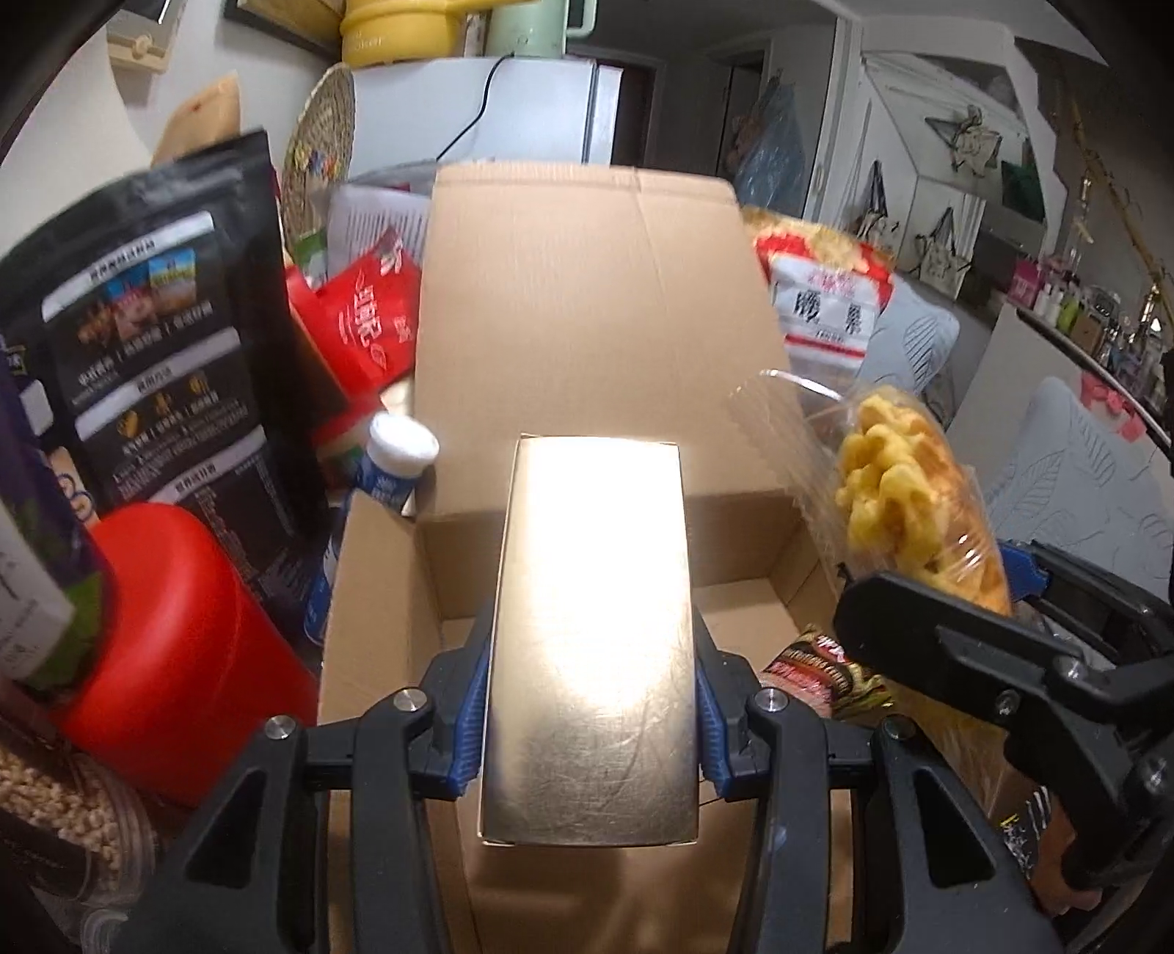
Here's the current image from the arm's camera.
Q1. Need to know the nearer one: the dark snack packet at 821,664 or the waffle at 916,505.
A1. Closer: the waffle

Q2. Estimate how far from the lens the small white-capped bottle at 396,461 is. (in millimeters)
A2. That's 179 millimeters.

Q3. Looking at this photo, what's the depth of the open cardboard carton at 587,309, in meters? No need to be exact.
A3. Close to 0.24 meters.

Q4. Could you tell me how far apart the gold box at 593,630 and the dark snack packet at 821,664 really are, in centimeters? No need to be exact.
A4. Approximately 17 centimeters.

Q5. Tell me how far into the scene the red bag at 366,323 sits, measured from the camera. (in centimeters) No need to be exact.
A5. Close to 29 centimeters.

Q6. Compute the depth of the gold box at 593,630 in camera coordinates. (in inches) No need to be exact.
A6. 4 inches.

